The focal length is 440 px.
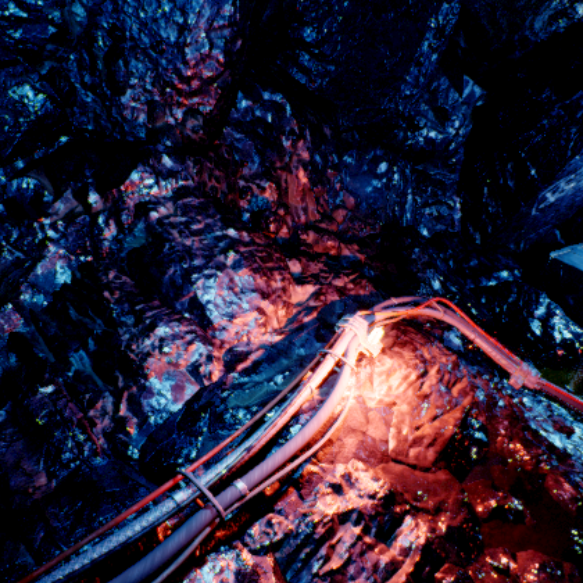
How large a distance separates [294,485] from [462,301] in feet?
11.6

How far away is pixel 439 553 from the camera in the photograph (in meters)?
2.36

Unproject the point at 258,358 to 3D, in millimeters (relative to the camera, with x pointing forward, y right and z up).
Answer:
(3098, -226, -477)

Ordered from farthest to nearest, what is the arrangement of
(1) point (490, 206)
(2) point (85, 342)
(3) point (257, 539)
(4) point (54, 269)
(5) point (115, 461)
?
(1) point (490, 206) > (4) point (54, 269) > (2) point (85, 342) > (5) point (115, 461) > (3) point (257, 539)

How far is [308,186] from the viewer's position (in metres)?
4.35

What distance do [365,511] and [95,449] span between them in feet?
4.93

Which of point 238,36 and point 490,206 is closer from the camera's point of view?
point 238,36

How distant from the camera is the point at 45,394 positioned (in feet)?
7.92

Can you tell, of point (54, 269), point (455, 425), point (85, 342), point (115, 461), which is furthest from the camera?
point (455, 425)

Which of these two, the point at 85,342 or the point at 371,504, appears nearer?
the point at 371,504

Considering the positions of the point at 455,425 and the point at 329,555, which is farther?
the point at 455,425

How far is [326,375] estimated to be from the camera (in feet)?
10.5

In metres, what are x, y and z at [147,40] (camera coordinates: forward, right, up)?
(3.09, -0.94, 1.64)

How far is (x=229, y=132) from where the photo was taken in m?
3.94

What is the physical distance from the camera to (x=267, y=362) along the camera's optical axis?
10.2 feet

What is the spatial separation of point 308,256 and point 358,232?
3.08 feet

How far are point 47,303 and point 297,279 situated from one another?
1898mm

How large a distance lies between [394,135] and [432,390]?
115 inches

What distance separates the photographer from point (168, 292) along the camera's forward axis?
3.10 m

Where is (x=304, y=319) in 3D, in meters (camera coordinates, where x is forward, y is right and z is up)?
(3.54, 0.11, -0.23)

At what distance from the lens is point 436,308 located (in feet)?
14.3

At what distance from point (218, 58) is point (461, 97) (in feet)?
10.1

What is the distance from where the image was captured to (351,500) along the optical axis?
8.02 ft
